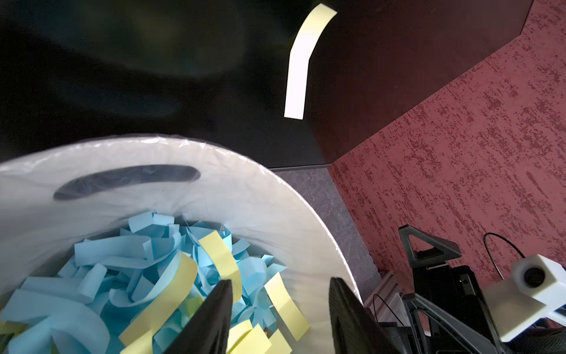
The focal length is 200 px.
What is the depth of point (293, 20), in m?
0.128
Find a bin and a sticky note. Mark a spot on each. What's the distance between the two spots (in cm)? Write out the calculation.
Bin: at (73, 191), depth ≈ 12.4 cm
Sticky note: at (293, 319), depth ≈ 20.8 cm
Difference across the image ≈ 19.4 cm
Depth difference = 20.8 - 12.4 = 8.4 cm
Total distance = sqrt(difference across the image^2 + depth difference^2) = sqrt(19.4^2 + 8.4^2) = 21.1 cm
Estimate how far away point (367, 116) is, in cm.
32.0
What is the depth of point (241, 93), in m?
0.165
